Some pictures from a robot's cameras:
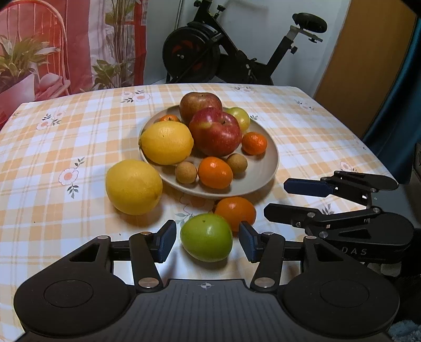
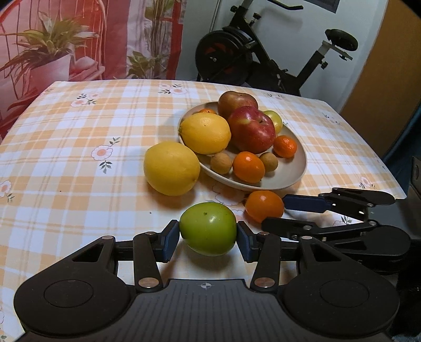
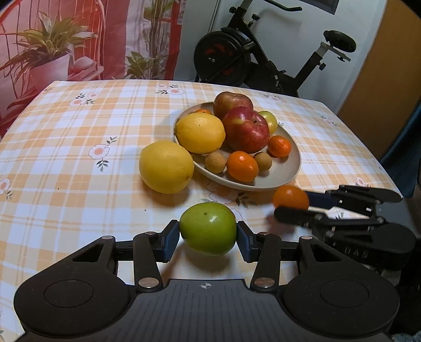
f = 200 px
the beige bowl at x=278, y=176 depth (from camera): 26.8 cm
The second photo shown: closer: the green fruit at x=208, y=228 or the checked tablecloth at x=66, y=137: the green fruit
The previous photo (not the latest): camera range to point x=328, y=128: 42.5 cm
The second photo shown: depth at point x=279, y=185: 24.8 cm
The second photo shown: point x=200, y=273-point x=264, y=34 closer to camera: point x=200, y=273
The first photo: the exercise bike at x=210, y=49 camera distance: 109.8 cm
